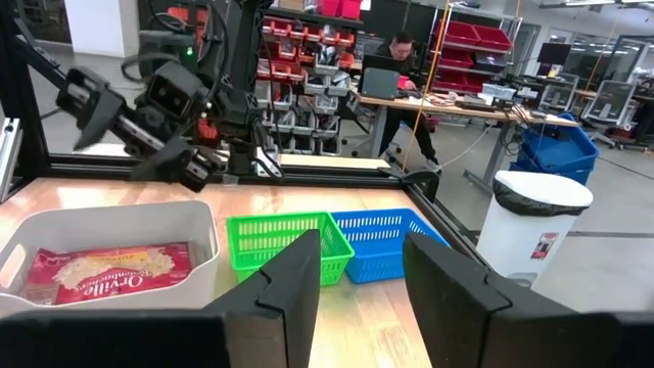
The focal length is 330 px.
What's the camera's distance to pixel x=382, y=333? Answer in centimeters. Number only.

38.6

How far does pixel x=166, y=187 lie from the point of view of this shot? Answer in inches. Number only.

24.5

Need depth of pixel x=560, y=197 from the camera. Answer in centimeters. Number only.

148.0

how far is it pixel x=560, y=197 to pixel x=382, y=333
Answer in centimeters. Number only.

148.0

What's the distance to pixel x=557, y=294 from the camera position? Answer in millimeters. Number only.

1853

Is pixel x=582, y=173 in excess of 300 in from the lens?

No.

